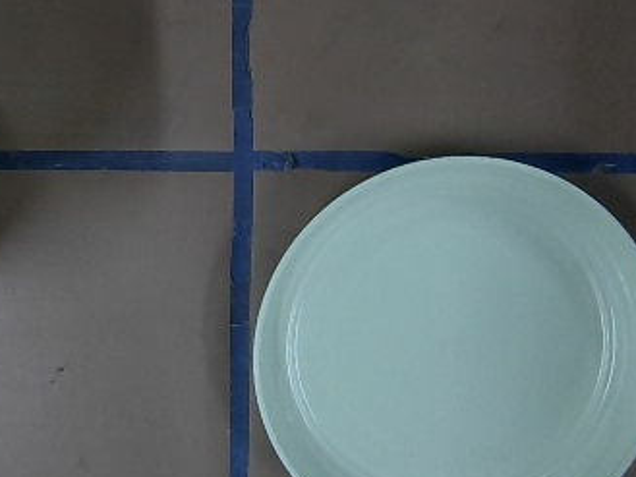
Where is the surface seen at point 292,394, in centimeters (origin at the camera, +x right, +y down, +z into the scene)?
(-1.3, 7.9, 45.7)

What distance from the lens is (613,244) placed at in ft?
1.47

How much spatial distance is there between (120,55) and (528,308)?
9.48 inches

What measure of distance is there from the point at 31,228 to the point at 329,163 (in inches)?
6.14

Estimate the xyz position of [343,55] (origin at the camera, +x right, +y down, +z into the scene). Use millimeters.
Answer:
(12, -91, 442)

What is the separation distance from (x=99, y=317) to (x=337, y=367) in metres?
0.12

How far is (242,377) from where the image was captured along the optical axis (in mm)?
470

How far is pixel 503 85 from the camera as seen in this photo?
1.477ft

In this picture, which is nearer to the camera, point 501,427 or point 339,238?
point 339,238

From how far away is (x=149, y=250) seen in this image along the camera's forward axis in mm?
454

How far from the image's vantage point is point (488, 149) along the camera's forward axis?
45.6 cm

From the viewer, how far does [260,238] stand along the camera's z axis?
1.498ft

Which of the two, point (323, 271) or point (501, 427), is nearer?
point (323, 271)

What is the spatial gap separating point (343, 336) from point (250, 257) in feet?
0.20

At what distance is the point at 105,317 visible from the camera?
45.9 centimetres

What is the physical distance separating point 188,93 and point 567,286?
0.21 metres

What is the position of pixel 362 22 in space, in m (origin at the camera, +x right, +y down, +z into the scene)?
(0.022, -0.107, 0.440)

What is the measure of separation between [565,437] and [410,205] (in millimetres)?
146

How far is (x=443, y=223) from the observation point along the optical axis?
450mm

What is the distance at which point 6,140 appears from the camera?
439mm
